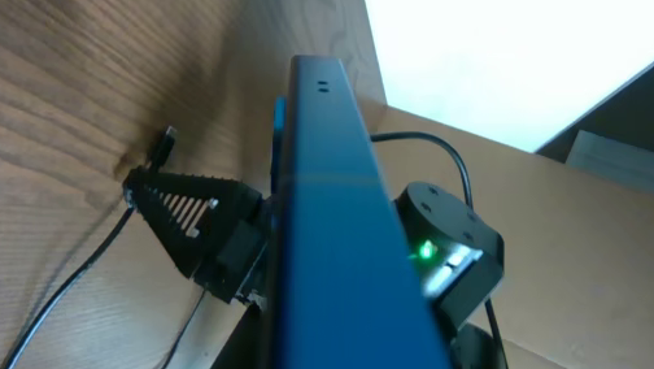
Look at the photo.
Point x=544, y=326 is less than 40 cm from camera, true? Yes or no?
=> No
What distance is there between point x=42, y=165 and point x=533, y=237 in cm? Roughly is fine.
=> 94
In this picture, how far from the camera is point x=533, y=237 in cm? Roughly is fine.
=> 93
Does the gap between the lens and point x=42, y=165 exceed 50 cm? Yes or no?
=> No
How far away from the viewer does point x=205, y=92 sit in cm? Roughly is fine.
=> 33
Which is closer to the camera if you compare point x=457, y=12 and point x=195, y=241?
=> point x=195, y=241
